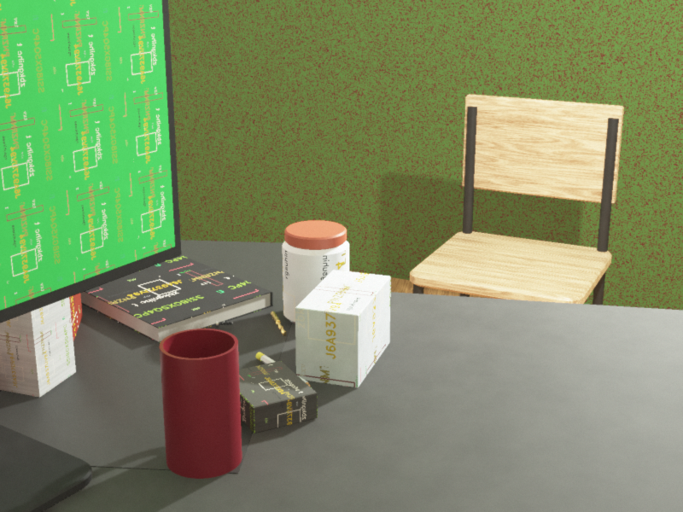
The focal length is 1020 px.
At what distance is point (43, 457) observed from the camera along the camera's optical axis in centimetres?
90.1

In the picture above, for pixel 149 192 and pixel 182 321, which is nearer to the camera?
pixel 149 192

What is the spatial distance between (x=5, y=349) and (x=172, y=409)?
0.251 metres

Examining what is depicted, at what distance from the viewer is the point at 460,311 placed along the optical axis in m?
1.258

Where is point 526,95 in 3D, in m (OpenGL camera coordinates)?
(0.627, 0.546, -3.471)

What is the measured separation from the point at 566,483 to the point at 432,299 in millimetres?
445

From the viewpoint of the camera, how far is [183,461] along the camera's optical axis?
2.904 feet

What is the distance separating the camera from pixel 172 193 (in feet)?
3.315

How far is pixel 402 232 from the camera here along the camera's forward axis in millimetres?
3824

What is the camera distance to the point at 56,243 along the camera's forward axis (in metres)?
0.900

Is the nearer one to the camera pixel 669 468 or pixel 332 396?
pixel 669 468

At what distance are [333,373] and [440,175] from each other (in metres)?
2.688

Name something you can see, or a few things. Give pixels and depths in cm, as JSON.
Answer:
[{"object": "book", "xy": [176, 298], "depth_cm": 124.5}]

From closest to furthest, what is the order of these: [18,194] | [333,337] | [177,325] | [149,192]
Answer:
[18,194] < [149,192] < [333,337] < [177,325]

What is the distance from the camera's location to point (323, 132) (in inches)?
151.32

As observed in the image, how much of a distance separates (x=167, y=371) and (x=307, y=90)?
3.041 metres

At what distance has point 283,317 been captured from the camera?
4.068ft

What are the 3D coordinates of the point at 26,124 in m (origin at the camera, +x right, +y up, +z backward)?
(-0.262, 0.109, -0.849)
